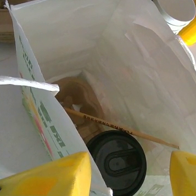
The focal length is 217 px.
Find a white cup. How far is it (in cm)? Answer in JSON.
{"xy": [174, 4], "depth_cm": 38.8}
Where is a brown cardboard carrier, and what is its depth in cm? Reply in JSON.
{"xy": [73, 96], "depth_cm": 39.6}
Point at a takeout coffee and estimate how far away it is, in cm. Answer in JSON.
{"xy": [117, 165], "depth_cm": 27.4}
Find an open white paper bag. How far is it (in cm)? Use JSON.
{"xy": [132, 54], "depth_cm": 25.5}
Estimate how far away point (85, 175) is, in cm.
8.4
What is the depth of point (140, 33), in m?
0.226
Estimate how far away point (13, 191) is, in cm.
6.2
